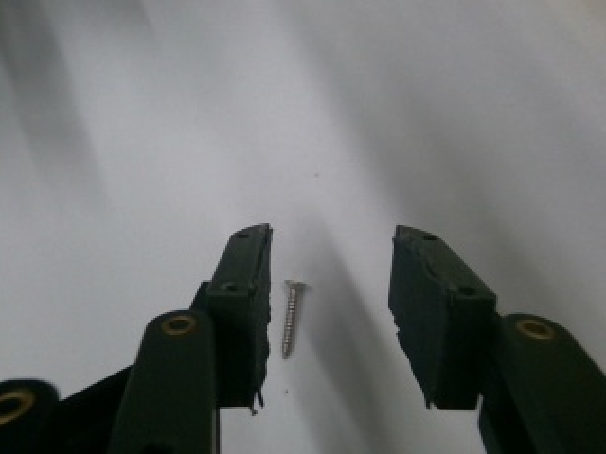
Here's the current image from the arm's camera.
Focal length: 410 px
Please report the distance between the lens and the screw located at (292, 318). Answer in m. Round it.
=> About 0.13 m.
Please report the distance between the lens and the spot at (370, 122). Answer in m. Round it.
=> About 0.15 m.
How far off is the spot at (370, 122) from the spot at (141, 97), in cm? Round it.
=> About 9 cm.
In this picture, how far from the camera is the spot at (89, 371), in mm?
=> About 132 mm.
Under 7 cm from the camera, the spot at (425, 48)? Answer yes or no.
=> No.
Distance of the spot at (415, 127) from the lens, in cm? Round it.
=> About 15 cm.
